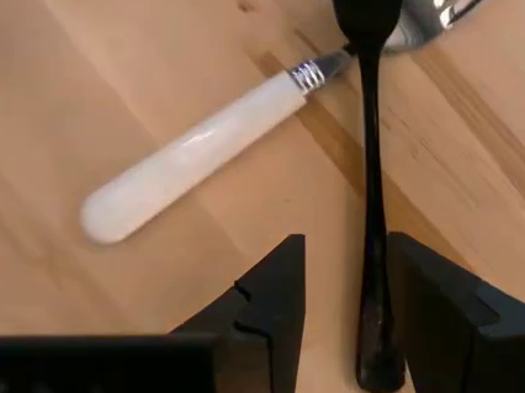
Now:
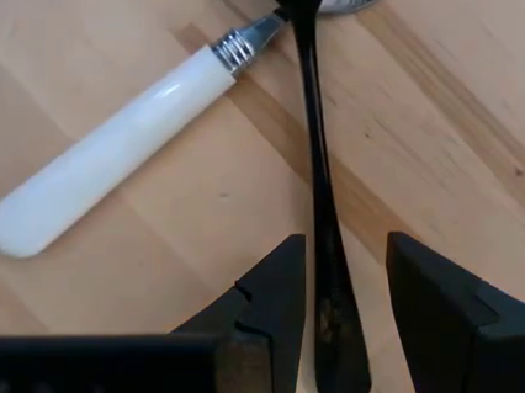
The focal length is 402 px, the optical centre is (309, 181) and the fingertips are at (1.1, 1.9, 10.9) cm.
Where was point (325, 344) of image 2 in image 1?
[366, 341]
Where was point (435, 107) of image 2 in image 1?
[476, 138]
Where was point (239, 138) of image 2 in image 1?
[303, 153]
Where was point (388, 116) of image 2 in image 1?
[435, 142]
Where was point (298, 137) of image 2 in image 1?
[356, 155]
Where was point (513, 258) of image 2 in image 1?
out of view
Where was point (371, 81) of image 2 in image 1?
[422, 112]
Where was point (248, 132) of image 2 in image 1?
[312, 148]
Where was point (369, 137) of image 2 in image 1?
[416, 159]
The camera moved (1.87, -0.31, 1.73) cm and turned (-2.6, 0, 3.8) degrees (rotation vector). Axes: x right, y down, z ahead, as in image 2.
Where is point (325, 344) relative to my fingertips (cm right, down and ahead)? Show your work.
Match in image 1: (366, 341)
Lens distortion: small
Without the rotation = (366, 341) rotated by (2.6, 0, -3.8) degrees = (375, 316)
Disparity in x = 375 − 325 = 50 px
Pixels from centre = 375 − 309 = 66 px
Depth = (focal length × move right − pixels from centre × move ahead) / disparity = (402 × 1.87 − 66 × 1.73) / 50 = (751.74 − 114.18) / 50 = 637.56 / 50 = 12.8 cm
Right of the camera = (x − centre x) × depth / focal length = (325 − 309) × 12.8 / 402 = 0.5 cm
Down from the camera = (y − centre y) × depth / focal length = (344 − 181) × 12.8 / 402 = 5.2 cm
Offset = (right, down, depth) − fingertips = (0.5, 5.2, 12.8) − (1.1, 1.9, 10.9) = (-0.6, 3.3, 1.9) cm
Between the fingers? no
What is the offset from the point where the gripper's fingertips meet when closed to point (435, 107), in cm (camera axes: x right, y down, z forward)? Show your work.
Match in image 1: (476, 138)
Lens distortion: small
Without the rotation = (476, 138) rotated by (2.6, 0, -3.8) degrees = (473, 108)
Disparity in x = 473 − 435 = 38 px
Pixels from centre = 473 − 309 = 164 px
Depth = (focal length × move right − pixels from centre × move ahead) / disparity = (402 × 1.87 − 164 × 1.73) / 38 = (751.74 − 283.72) / 38 = 468.02 / 38 = 12.3 cm
Right of the camera = (x − centre x) × depth / focal length = (435 − 309) × 12.3 / 402 = 3.9 cm
Down from the camera = (y − centre y) × depth / focal length = (107 − 181) × 12.3 / 402 = -2.3 cm
Offset = (right, down, depth) − fingertips = (3.9, -2.3, 12.3) − (1.1, 1.9, 10.9) = (2.8, -4.2, 1.4) cm
Between the fingers? no
